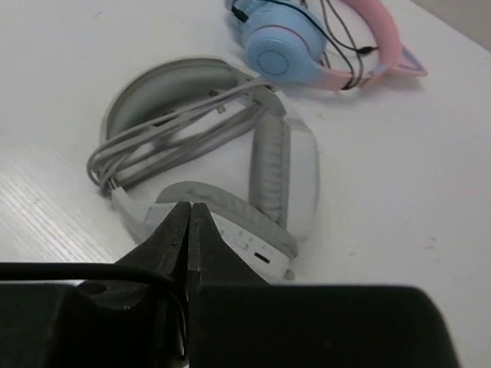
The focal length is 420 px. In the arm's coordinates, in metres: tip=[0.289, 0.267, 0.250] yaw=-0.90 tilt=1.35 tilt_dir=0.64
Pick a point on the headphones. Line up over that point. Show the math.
Headphones: pixel (285, 39)
Where the gripper would land: (171, 306)
Error right in the image ≈ 0.097 m
Error up in the image ≈ 0.238 m
Image right, in the arm's axes = (cos(yaw), sin(yaw)) = (cos(-0.90), sin(-0.90)) = (0.622, -0.783)
Image up, in the arm's axes = (-sin(yaw), cos(yaw)) = (0.783, 0.622)
Move = error right * image right + error up * image up = 0.097 * (0.622, -0.783) + 0.238 * (0.783, 0.622) = (0.247, 0.072) m
Target = tip + move = (0.289, 0.267) + (0.247, 0.072) = (0.536, 0.339) m
Distance to move = sqrt(0.247^2 + 0.072^2) = 0.257 m
Lined up before moving (within 0.02 m)? 0.257 >= 0.02, so no
